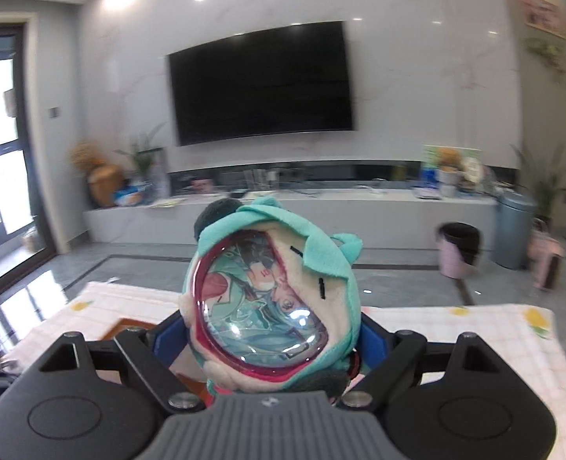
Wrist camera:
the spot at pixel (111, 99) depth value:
1.96m
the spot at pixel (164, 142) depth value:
2.01m
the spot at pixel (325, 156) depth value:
1.80m
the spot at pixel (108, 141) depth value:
2.12m
